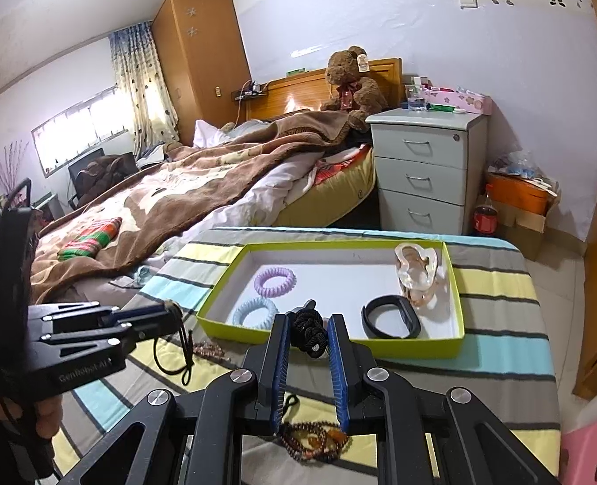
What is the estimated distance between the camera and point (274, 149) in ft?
3.73

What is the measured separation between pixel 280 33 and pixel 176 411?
225.7 centimetres

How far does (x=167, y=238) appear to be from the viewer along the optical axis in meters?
0.69

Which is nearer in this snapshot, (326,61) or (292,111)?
(326,61)

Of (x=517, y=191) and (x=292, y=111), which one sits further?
(x=292, y=111)

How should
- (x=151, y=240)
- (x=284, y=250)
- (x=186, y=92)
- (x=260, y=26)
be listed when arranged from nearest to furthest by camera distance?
1. (x=284, y=250)
2. (x=151, y=240)
3. (x=260, y=26)
4. (x=186, y=92)

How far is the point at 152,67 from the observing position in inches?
80.28

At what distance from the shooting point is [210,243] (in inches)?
19.85

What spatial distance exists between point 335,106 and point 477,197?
0.78 metres

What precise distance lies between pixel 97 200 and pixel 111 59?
66.51 inches

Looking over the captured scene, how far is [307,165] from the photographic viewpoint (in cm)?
99.8

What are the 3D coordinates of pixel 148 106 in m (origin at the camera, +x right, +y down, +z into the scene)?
(-1.538, -1.403, 2.229)

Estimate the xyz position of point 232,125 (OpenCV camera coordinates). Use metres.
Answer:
(-0.561, -0.994, 2.112)

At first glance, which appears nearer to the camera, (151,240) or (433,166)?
(151,240)

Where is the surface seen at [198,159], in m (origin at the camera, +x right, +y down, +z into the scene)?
(-0.603, -0.501, 1.511)

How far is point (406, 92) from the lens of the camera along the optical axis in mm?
1142

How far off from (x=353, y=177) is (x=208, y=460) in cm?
107.0

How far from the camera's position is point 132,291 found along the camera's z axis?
579mm

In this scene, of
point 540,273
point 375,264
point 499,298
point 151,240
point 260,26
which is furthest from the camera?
point 260,26

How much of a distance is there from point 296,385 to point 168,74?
9.444 ft

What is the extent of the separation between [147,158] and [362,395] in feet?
9.27

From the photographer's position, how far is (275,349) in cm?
9.4

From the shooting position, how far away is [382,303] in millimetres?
280
